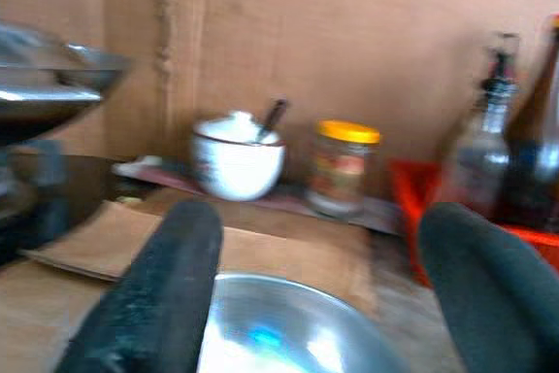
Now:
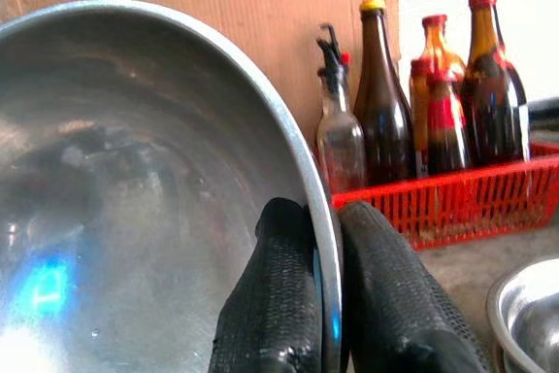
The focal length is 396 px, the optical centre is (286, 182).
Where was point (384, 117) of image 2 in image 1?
[536, 152]
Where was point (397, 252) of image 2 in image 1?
on the gripper
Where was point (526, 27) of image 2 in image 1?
out of view
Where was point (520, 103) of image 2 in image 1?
out of view
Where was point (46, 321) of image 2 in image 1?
hidden
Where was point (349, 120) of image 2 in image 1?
[496, 145]
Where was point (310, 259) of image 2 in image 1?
on the gripper
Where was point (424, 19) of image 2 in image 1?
out of view
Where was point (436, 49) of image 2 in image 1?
out of view
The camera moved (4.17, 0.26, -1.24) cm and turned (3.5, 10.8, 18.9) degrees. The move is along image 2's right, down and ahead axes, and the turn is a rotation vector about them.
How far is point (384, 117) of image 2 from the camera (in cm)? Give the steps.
Match in image 1: (536, 152)
Lens distortion: small
Corrected for the turn = (536, 152) rotated by (-3.5, -10.8, -18.9) degrees = (425, 117)
Disparity in x = 425 − 384 = 41 px
Pixels from centre = 425 − 286 = 139 px
Depth = (focal length × move right − pixels from centre × move ahead) ÷ disparity = (396 × 4.17 − 139 × (-1.24)) ÷ 41 = (1651.32 − (-172.36)) ÷ 41 = 1823.68 ÷ 41 = 44.5 cm
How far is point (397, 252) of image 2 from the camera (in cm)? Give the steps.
Match in image 1: it moves with the camera, so can't triangulate
Depth by eye ≈ 7.1 cm
